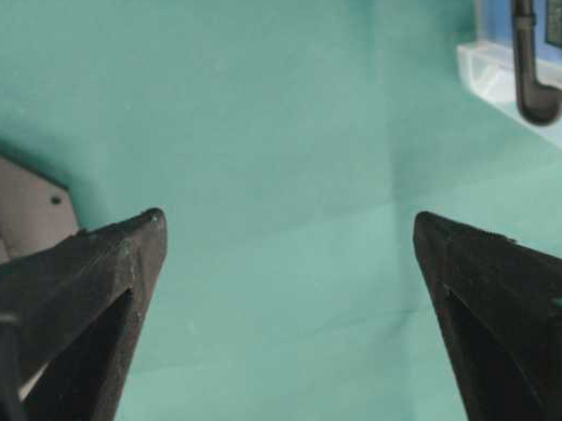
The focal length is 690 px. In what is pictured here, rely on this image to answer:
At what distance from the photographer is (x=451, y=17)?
39.0cm

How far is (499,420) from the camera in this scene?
0.124 m

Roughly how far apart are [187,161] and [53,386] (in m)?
0.274

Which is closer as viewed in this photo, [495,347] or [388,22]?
[495,347]

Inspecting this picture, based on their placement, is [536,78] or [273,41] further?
[273,41]

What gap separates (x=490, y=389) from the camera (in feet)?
0.421

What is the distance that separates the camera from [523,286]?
11.0 centimetres

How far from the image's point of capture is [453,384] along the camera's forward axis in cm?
50.1

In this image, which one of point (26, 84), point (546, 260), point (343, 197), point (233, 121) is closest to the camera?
point (546, 260)

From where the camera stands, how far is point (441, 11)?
38.8cm

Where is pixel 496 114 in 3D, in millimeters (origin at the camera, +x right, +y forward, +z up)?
(132, 420, 59)

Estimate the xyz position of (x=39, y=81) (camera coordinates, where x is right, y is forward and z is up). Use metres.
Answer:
(-0.128, 0.364, 0.068)

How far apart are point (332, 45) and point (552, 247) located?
21.3cm

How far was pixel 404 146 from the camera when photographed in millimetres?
417

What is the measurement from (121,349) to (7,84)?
26.7 cm

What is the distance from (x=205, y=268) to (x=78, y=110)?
0.122 m

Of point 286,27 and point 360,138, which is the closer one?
point 286,27

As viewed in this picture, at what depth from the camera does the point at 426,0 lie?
1.260ft

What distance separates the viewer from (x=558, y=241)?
0.466 meters

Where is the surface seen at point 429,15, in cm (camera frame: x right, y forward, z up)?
(8.4, 38.8, 11.1)

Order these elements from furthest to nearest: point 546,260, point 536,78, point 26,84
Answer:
point 26,84 > point 536,78 > point 546,260

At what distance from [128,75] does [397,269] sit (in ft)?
0.691

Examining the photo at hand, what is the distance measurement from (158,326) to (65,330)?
0.340 metres
